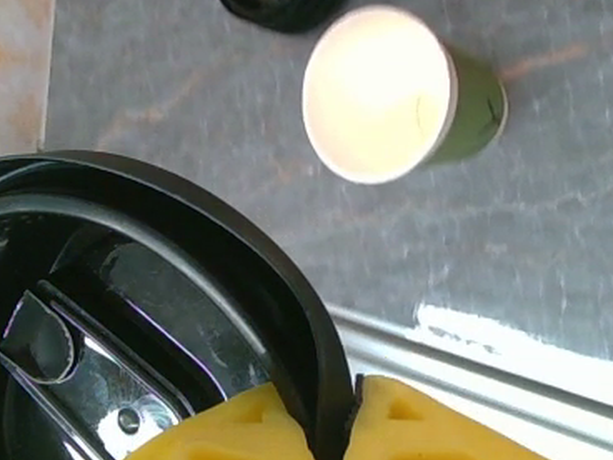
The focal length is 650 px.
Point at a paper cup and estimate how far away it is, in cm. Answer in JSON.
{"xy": [395, 100], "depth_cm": 37.7}
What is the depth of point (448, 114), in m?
0.31
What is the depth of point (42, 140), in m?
0.73
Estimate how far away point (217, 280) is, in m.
0.08
